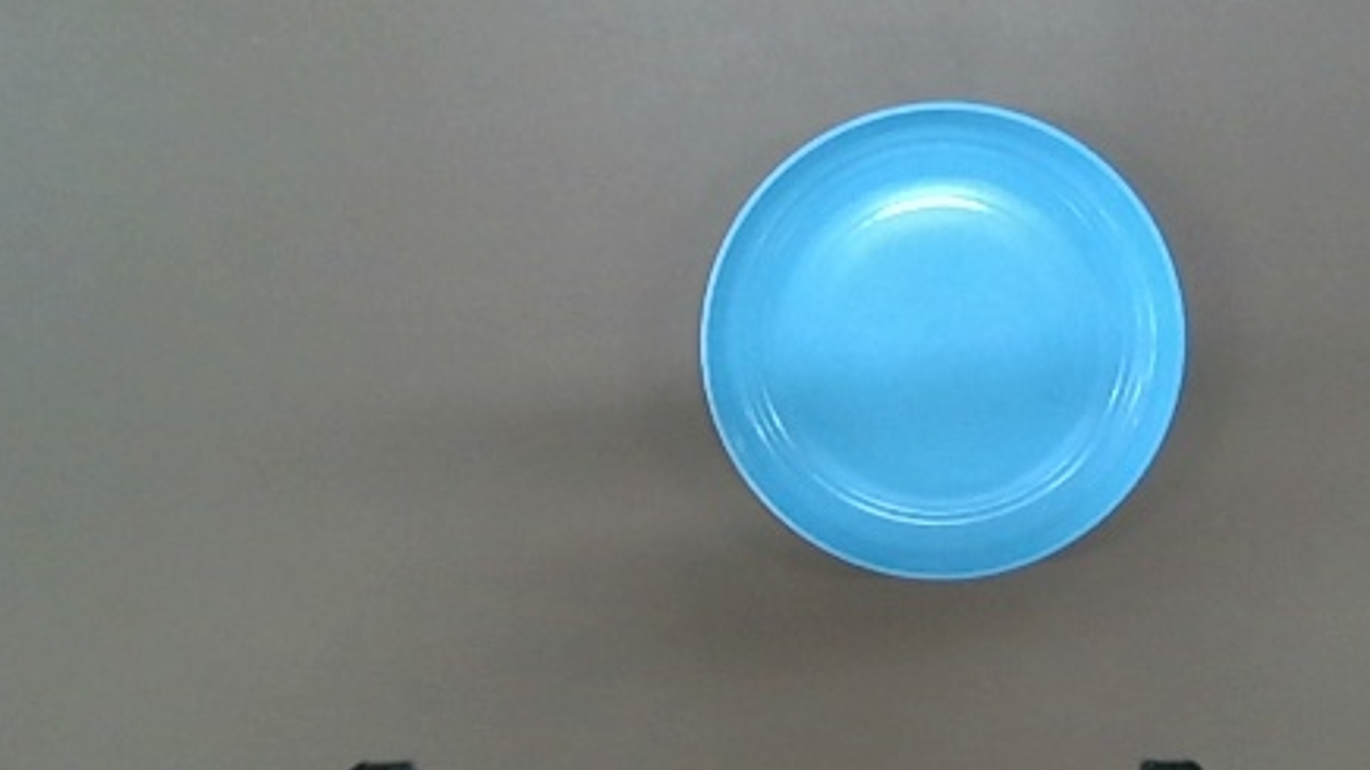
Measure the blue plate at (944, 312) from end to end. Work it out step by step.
Actual span ≈ 19.7 cm
Edges: (702, 341), (1186, 341)
Apparent span = 1186 - 702 = 484 px
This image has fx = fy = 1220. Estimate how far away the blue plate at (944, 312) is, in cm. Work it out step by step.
Depth = focal length · actual span / apparent span = 1220 · 19.7 / 484 = 49.7 cm
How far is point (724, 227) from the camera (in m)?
0.513
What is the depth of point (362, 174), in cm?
50.9
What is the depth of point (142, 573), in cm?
53.2
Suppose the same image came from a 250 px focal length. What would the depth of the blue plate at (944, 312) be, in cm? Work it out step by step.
Depth = focal length · actual span / apparent span = 250 · 19.7 / 484 = 10.2 cm
